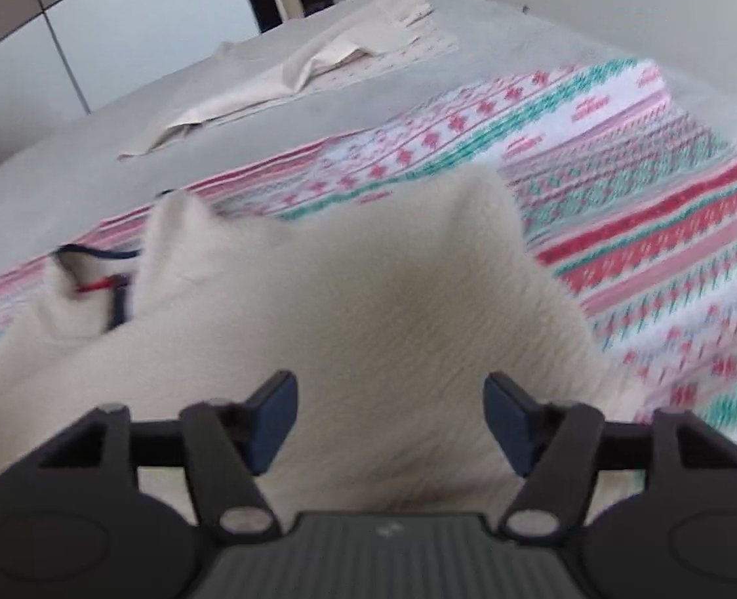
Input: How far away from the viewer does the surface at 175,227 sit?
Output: 34.6 cm
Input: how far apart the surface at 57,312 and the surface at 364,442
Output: 28.6 cm
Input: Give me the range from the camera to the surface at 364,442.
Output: 19.9 cm
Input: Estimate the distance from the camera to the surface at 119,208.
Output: 52.8 cm
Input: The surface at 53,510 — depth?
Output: 5.5 cm
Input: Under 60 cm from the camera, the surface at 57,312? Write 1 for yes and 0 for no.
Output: 1
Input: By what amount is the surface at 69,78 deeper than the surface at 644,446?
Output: 155.4 cm
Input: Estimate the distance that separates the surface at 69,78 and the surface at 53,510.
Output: 221.3 cm
